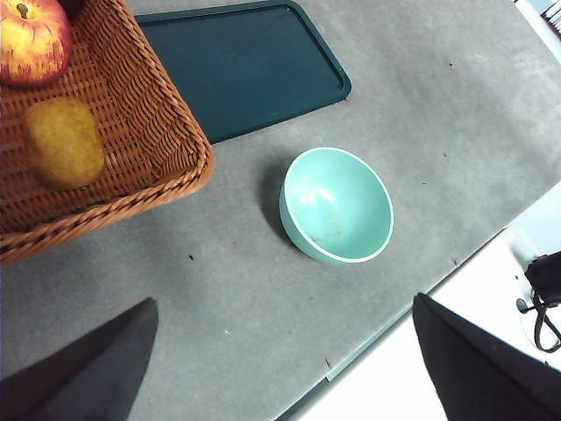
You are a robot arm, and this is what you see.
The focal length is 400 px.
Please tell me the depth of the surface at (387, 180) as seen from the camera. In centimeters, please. 50
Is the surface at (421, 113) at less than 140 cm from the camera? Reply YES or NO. YES.
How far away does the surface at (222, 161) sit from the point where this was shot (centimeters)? 41
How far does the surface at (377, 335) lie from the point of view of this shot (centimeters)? 40
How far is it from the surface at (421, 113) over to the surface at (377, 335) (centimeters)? 34
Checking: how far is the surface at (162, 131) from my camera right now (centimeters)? 35
